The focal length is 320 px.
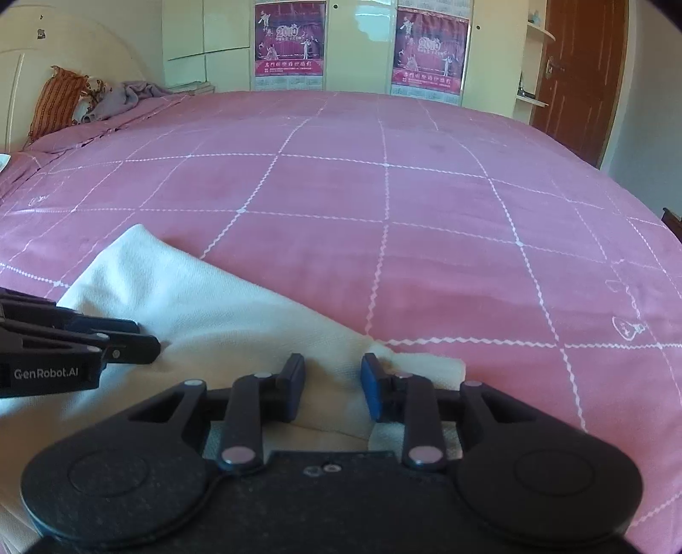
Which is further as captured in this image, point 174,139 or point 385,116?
point 385,116

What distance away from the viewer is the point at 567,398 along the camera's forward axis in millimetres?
167

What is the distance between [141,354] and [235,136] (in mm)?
477

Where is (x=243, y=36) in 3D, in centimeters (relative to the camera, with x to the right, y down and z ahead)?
(-50.2, -140.5, 129.2)

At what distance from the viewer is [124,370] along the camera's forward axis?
14.1cm

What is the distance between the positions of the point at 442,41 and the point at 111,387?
1.889 m

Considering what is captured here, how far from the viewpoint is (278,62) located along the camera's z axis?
55.18 inches

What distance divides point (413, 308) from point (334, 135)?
0.395m

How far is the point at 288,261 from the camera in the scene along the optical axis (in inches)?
10.41

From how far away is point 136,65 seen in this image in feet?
3.683

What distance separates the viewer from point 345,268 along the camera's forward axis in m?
0.259

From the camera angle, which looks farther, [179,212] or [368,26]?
[368,26]

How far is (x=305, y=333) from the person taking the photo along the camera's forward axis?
16.1 centimetres

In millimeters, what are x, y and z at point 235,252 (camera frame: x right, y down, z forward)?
(-88, -34, 271)

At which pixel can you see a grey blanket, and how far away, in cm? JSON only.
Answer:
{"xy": [107, 98], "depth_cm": 85.2}

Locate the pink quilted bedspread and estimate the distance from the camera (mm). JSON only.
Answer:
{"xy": [426, 213], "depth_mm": 329}

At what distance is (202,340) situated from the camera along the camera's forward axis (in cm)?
15.9

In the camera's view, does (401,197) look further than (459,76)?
No

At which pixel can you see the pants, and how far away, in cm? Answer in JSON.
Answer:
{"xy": [192, 307], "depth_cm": 19.4}

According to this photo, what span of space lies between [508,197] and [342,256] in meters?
0.273
